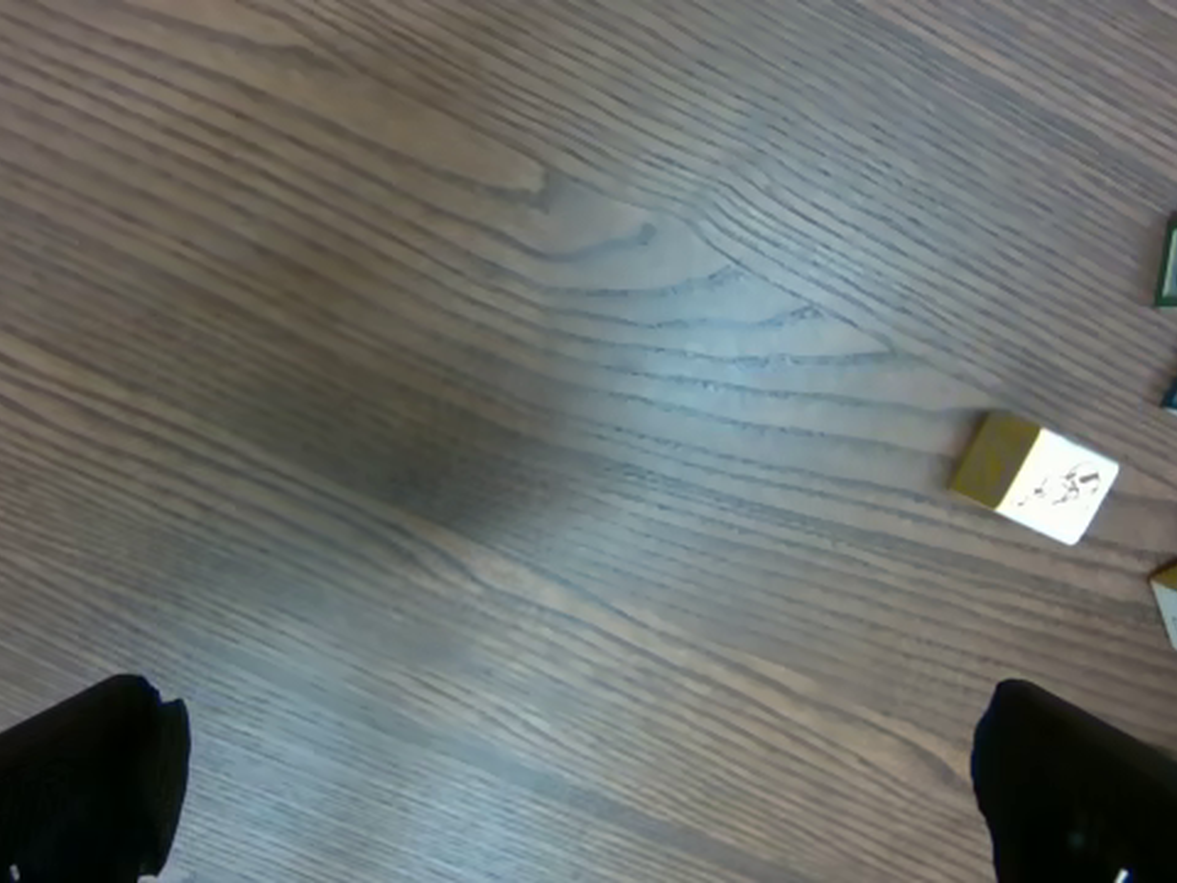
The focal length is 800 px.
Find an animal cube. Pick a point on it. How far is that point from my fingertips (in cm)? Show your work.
Where the fingertips would meet: at (544, 725), depth ≈ 9.5 cm
Animal cube: at (1031, 474), depth ≈ 25.0 cm
Ahead = object depth - fingertip depth = 25.0 - 9.5 = 15.5 cm
Right of the fingertips ≈ 15.2 cm
Down from the fingertips ≈ -2.4 cm
Distance = √(ahead² + right² + down²) = √(15.5² + 15.2² + (-2.4)²) = 21.8 cm
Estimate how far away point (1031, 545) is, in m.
0.29
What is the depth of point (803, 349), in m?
0.27
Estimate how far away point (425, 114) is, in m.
0.25
